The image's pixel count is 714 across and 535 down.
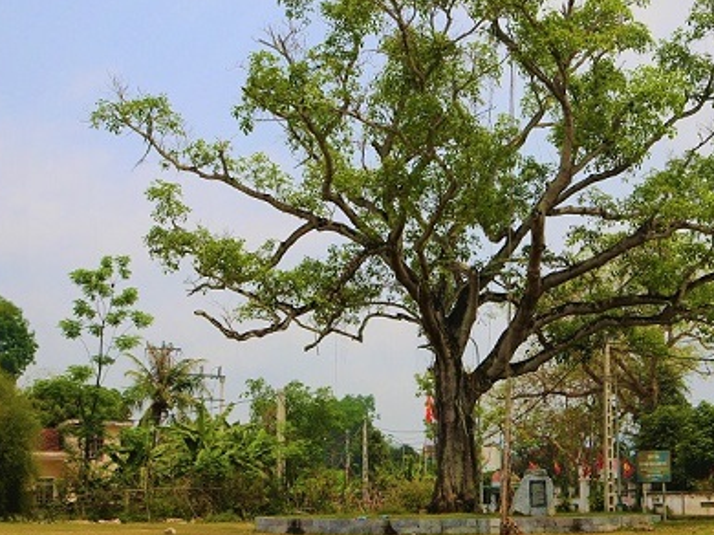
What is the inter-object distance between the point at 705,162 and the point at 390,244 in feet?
23.3

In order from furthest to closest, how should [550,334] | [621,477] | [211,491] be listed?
[621,477]
[211,491]
[550,334]

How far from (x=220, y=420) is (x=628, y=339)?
12.2m

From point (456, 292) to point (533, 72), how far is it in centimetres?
617

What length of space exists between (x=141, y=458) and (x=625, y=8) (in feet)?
68.5

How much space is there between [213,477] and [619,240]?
14.9 m

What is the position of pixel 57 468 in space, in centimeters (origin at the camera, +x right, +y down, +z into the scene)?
(-1174, 787, 5464)

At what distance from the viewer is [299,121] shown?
26.6m

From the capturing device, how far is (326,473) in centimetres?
4126

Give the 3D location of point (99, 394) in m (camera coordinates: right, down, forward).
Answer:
(-8.31, 4.11, 44.78)

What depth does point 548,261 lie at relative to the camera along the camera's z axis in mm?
29581

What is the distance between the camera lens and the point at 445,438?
2923 cm

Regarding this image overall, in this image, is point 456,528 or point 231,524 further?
point 231,524

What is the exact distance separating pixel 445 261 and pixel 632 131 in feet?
15.8

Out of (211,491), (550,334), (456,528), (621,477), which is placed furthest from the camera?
(621,477)

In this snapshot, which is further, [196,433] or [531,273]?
[196,433]

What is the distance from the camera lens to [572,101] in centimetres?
2720

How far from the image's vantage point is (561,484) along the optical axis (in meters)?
54.7

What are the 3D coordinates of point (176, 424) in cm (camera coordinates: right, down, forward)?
(-529, 460, 4054)

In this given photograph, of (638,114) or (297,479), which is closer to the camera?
(638,114)

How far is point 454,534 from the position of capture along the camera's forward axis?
2540 cm

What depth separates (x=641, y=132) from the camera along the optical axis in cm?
2674

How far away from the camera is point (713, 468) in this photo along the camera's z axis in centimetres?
4080
